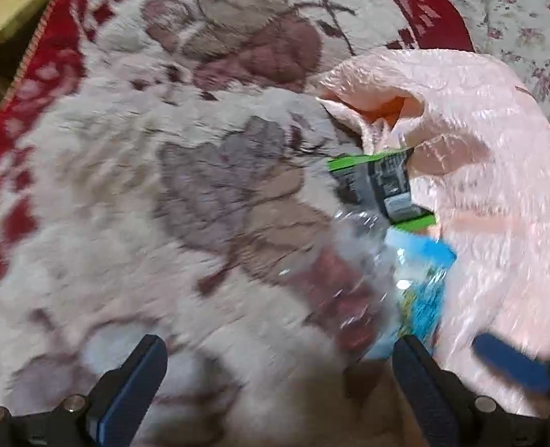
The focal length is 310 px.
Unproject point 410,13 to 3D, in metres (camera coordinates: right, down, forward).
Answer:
(0.157, -0.253, 0.284)

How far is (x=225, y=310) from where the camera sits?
16.7 cm

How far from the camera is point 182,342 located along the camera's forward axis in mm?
151

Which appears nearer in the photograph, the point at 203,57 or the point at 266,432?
the point at 266,432

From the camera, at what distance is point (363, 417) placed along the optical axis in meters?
0.164

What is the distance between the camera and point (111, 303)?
14.8 cm

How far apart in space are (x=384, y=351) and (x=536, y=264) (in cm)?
15.4

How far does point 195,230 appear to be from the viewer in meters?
0.184

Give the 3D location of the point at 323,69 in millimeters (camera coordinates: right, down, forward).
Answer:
(46, -152, 280)

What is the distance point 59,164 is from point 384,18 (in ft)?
1.085

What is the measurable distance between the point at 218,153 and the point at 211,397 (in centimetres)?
15.5

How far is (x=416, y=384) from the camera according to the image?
0.085 m

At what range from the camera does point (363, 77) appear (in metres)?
0.225

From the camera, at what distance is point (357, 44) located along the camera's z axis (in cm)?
26.6

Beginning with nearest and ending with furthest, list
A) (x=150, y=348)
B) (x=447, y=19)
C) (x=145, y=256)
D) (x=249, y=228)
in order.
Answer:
(x=150, y=348)
(x=145, y=256)
(x=249, y=228)
(x=447, y=19)

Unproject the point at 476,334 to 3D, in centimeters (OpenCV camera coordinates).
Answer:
(12.5, 6.5, 15.5)

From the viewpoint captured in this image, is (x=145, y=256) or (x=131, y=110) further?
(x=131, y=110)

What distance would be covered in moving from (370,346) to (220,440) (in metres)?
0.110

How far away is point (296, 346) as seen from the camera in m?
0.173

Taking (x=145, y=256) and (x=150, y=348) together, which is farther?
(x=145, y=256)

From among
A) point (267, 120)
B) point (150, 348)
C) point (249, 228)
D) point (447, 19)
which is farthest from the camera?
point (447, 19)

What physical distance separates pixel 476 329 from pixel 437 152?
118 mm

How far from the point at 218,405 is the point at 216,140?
171 millimetres
